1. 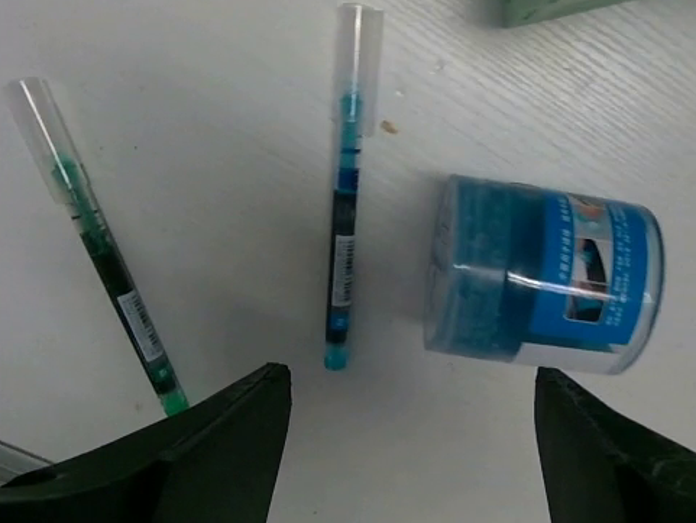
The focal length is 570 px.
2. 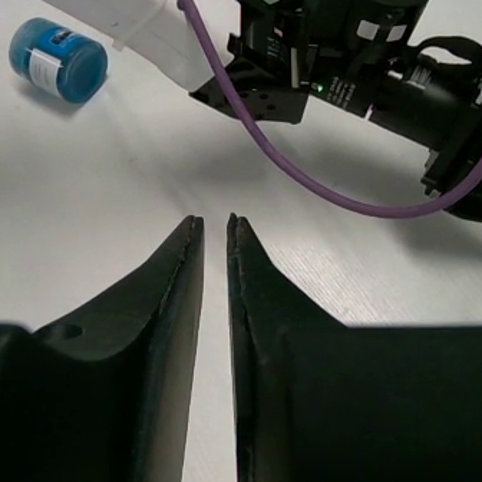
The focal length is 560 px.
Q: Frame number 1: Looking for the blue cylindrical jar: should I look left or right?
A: right
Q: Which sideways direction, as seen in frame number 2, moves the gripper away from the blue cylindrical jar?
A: right
